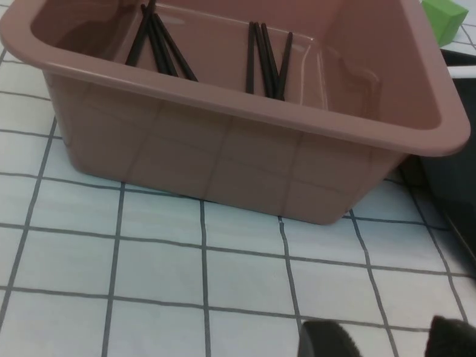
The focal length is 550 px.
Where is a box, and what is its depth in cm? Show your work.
Pixel: (236, 151)
Endpoints: (54, 112), (464, 112)
Size in pixels = 464 - 54 = 410 px
Real size ≈ 19.4 cm
Distance = focal length * real size / size in pixels = 550 * 19.4 / 410 = 26.0 cm
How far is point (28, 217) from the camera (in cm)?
28.1
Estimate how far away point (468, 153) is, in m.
0.37
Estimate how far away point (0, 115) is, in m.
0.33
